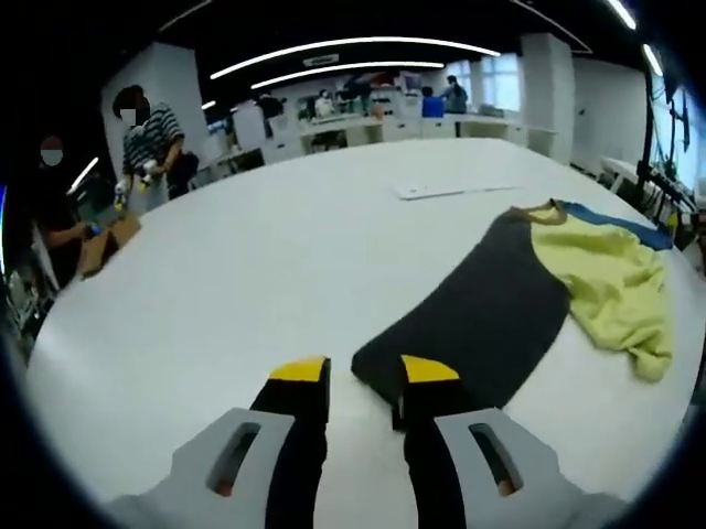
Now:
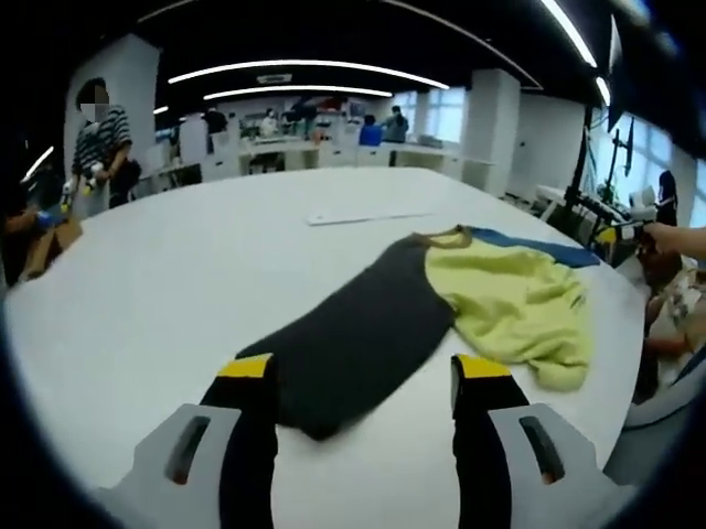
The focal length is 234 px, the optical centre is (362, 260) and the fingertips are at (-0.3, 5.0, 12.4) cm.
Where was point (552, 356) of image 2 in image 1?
[644, 345]
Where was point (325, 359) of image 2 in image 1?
[458, 349]
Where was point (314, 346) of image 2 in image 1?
[444, 334]
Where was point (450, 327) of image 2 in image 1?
[568, 310]
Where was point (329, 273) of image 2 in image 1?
[439, 251]
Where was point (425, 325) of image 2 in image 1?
[546, 308]
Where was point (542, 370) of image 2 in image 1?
[640, 359]
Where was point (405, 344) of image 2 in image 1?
[531, 329]
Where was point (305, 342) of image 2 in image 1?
[431, 328]
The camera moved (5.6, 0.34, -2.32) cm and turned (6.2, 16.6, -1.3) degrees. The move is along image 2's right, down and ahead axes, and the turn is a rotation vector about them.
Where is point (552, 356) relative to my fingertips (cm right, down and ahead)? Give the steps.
Match in image 1: (644, 345)
Lens distortion: too large to triangulate
Depth by eye ≈ 17.4 cm
Right of the camera ≈ 20.4 cm
Down from the camera ≈ 10.4 cm
Offset = (right, down, depth) - fingertips = (20.4, 10.4, 17.4) - (-0.3, 5.0, 12.4) = (20.7, 5.4, 5.0) cm
Would closing now pinch that exact spot? no
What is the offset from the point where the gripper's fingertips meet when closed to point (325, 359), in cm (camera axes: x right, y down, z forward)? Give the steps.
Match in image 1: (458, 349)
Lens distortion: too large to triangulate
Depth by eye ≈ 19.2 cm
Right of the camera ≈ -3.3 cm
Down from the camera ≈ 8.8 cm
Offset = (right, down, depth) - fingertips = (-3.3, 8.8, 19.2) - (-0.3, 5.0, 12.4) = (-3.0, 3.8, 6.8) cm
Would closing now pinch that exact spot? no
